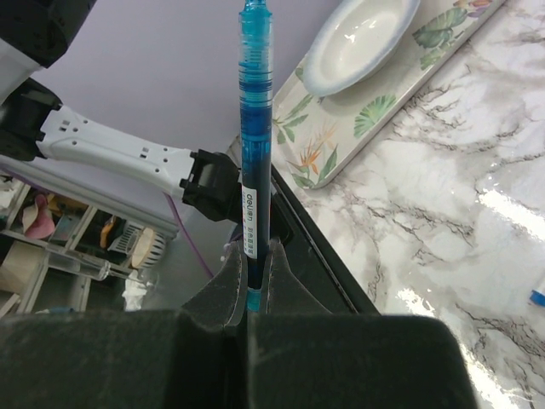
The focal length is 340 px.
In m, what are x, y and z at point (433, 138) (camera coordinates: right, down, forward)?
(0.175, -0.075, 0.366)

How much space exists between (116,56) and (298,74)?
1.154ft

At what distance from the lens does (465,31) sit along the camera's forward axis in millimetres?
370

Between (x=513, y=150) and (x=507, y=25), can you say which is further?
(x=507, y=25)

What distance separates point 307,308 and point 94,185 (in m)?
0.78

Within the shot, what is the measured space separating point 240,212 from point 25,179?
18.71 inches

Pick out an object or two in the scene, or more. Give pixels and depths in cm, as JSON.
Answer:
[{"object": "blue pen", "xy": [254, 128], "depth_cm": 9.8}]

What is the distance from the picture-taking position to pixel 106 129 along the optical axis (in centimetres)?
44.9

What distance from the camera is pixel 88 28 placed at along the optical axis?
0.59 meters

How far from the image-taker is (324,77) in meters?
0.53

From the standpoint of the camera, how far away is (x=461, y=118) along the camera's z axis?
13.72 inches

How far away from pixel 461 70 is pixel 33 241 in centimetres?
258.6

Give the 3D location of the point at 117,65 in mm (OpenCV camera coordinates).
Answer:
(-305, -272, 639)

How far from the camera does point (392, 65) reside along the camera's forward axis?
45.8cm

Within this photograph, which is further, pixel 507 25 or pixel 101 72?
pixel 101 72

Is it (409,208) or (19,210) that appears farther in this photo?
(19,210)

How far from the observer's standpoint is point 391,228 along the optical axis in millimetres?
363

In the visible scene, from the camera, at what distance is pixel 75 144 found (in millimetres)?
429
